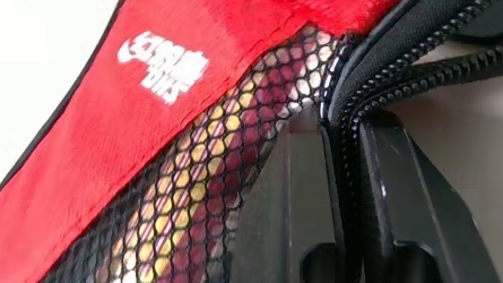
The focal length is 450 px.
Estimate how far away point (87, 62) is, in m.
0.166
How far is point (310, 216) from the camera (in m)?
0.063
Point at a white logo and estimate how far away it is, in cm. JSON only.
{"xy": [164, 68], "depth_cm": 11.6}
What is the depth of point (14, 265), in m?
0.120
